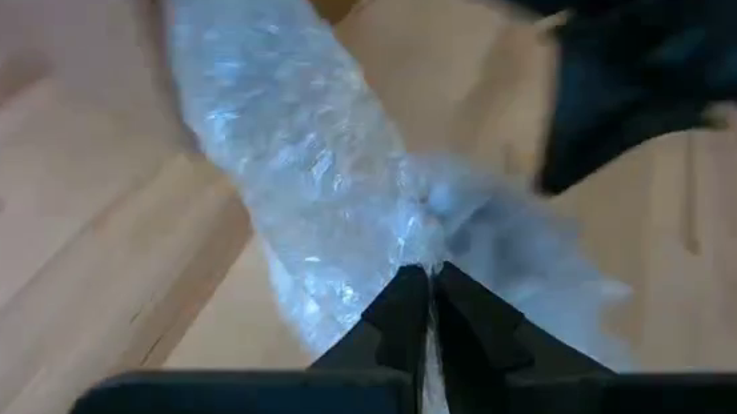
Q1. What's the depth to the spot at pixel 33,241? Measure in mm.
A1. 271

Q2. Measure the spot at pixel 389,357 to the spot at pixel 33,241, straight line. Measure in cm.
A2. 29.5

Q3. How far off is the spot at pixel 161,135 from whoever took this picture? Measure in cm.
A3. 31.6

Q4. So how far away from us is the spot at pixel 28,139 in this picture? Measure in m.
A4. 0.306

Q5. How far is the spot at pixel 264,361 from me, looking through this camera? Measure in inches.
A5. 10.0

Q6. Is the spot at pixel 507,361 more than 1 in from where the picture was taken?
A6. Yep

